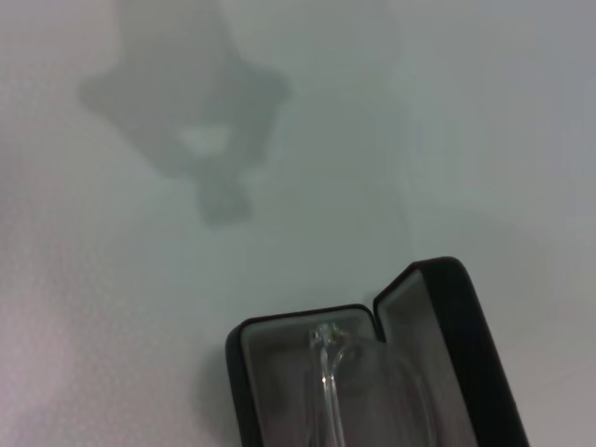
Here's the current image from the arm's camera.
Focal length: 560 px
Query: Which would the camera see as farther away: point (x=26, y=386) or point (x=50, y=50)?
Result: point (x=50, y=50)
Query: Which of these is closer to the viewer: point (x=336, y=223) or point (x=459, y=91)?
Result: point (x=336, y=223)
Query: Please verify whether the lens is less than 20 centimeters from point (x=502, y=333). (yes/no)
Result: no
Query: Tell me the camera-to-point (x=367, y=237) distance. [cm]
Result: 27.7
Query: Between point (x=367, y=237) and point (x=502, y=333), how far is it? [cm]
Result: 8.9
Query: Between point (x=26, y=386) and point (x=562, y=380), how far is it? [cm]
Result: 25.6
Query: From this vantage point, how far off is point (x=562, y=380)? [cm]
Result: 30.0
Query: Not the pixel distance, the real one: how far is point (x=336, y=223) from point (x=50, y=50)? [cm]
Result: 14.7
